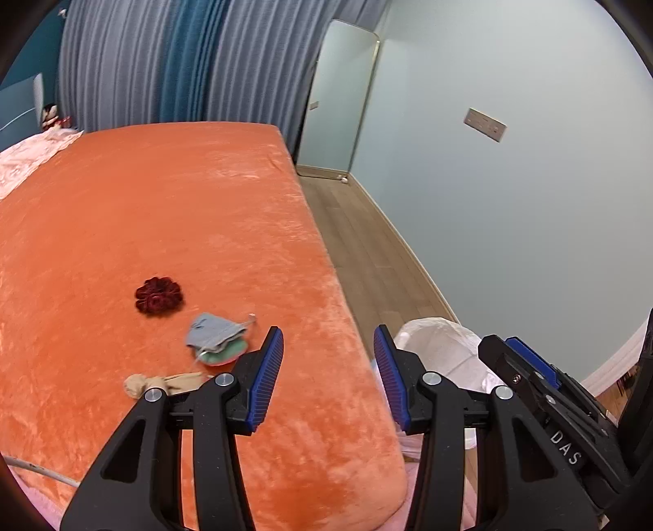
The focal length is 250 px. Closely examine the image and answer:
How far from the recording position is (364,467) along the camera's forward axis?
0.819ft

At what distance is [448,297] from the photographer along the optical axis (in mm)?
1197

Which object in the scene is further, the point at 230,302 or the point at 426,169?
the point at 426,169

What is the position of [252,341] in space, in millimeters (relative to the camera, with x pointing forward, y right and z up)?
(358, -113, -115)

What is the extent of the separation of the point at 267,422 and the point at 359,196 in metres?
1.910

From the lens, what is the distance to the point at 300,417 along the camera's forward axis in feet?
0.944

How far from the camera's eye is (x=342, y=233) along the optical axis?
60.73 inches

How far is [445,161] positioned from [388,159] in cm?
55.4

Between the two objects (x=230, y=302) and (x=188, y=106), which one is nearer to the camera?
(x=230, y=302)

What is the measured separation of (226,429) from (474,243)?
1223 mm

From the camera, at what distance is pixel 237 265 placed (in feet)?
1.525

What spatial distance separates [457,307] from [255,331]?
1091 millimetres

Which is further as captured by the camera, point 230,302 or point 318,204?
point 318,204

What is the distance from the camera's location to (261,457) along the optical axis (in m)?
0.232

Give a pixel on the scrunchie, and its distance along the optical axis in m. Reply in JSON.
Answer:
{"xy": [158, 295], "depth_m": 0.336}

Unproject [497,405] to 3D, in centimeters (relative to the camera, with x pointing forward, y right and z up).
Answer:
(6.2, 5.9, -4.8)

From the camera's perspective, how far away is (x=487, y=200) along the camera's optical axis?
3.093 feet

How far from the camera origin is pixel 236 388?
7.8 cm
